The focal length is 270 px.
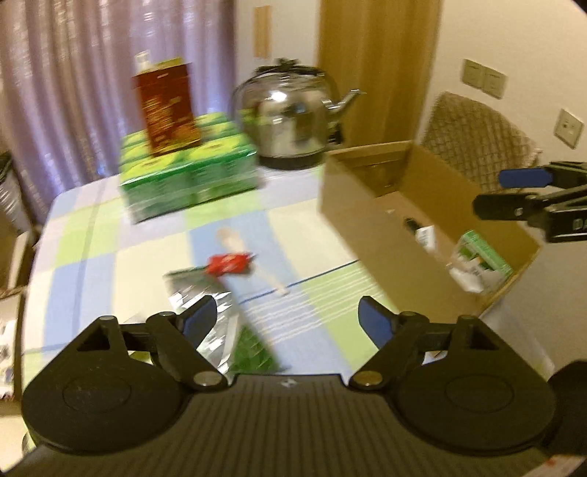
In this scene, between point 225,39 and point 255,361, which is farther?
point 225,39

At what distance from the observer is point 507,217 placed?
0.144 m

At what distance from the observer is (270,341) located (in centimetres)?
33.2

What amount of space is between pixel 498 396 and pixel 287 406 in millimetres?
51

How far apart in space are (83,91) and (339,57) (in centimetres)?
118.9

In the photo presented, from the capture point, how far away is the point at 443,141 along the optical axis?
80.7cm

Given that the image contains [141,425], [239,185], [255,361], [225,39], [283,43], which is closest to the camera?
[141,425]

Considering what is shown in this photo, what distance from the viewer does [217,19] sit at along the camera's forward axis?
1023 mm

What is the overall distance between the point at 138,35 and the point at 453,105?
1.398 m

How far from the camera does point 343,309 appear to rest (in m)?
0.369

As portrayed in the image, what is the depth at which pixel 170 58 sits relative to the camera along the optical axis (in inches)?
42.13

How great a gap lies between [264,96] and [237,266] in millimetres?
372

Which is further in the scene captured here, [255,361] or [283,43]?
[283,43]

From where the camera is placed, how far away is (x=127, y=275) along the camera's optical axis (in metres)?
0.387

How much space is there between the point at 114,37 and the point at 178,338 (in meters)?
1.476

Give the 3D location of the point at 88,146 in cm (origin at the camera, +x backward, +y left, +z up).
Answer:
(-109.8, 104.8, 45.7)

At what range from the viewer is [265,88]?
0.537 meters

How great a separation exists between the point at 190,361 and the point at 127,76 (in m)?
1.478

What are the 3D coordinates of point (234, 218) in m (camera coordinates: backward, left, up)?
(-0.495, 0.101, 0.029)

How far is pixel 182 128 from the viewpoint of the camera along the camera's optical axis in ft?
1.495

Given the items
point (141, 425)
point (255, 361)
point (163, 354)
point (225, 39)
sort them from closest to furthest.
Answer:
point (141, 425)
point (163, 354)
point (255, 361)
point (225, 39)

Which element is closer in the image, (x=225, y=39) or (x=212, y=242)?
(x=212, y=242)

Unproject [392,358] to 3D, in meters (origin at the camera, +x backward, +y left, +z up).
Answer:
(-0.068, -0.029, -0.035)
